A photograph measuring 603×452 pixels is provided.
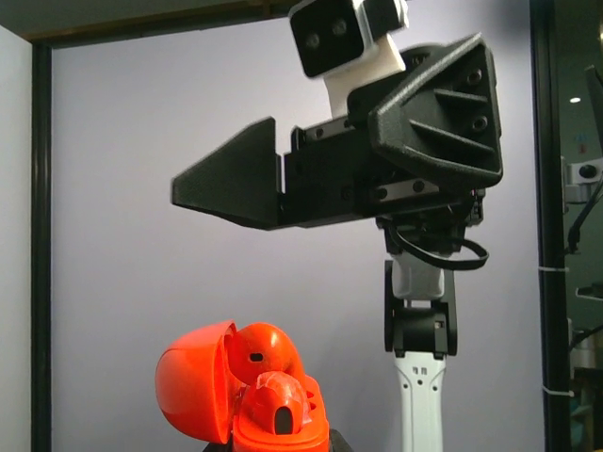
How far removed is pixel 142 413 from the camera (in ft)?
2.776

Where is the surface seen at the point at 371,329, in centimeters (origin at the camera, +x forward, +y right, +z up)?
(77.8, 13.1, -19.4)

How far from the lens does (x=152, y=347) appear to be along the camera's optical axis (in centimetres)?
84.8

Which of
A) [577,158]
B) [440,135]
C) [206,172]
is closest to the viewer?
[440,135]

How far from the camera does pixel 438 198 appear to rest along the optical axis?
0.676ft

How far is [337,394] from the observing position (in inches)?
30.87

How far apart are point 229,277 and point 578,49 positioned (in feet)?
8.193

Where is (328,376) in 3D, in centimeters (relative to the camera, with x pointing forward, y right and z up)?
(78.8, 5.1, -28.9)

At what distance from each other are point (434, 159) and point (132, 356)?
873 millimetres

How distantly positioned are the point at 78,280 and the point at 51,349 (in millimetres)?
175

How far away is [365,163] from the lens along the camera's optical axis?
21.7 cm

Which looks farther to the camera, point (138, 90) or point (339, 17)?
point (138, 90)

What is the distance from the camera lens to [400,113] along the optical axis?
0.450 feet

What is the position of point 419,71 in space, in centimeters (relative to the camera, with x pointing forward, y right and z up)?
(15.5, 4.4, 5.8)

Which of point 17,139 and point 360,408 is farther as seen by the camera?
point 17,139

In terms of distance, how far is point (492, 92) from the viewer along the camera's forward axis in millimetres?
172

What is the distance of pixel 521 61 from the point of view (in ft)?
2.451

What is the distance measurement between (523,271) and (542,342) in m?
0.124

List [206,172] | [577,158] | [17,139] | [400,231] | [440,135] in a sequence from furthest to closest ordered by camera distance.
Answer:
[17,139] > [577,158] > [400,231] > [206,172] > [440,135]

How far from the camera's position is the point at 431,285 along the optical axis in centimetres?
46.9

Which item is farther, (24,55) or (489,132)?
(24,55)

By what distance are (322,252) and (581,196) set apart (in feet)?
1.455

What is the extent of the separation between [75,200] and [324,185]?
33.07 inches
